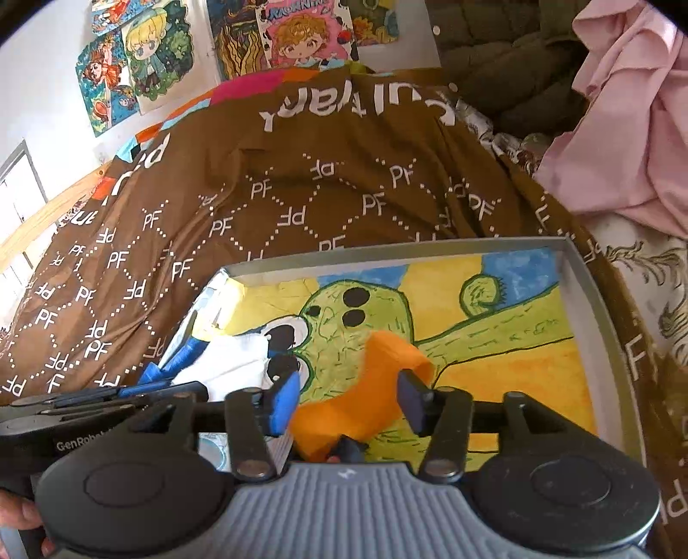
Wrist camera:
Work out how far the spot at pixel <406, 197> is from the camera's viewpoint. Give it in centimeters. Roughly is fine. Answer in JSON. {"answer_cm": 33}
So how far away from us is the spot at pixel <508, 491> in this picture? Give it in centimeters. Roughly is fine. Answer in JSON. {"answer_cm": 5}
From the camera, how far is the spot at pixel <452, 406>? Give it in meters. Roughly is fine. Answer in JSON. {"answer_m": 0.08}
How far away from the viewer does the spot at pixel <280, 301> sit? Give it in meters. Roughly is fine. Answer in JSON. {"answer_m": 0.32}
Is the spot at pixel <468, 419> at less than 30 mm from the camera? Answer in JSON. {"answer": false}
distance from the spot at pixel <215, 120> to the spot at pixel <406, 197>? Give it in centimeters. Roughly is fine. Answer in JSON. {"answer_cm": 37}
